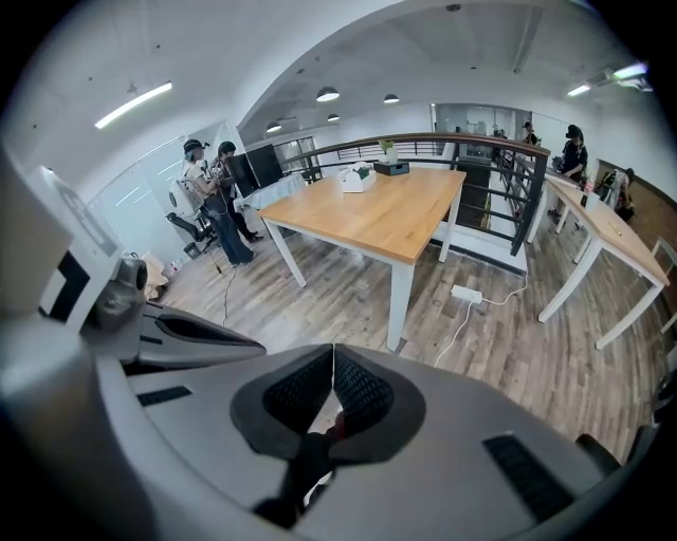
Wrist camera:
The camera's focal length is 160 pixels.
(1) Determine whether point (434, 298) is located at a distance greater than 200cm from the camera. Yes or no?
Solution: no
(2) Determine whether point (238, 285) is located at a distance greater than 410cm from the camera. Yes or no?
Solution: no
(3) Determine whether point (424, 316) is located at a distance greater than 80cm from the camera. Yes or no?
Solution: yes
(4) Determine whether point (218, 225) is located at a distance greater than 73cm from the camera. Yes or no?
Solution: yes
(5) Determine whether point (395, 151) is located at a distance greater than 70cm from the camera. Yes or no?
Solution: yes
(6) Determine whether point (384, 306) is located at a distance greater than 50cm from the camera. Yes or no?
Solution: yes
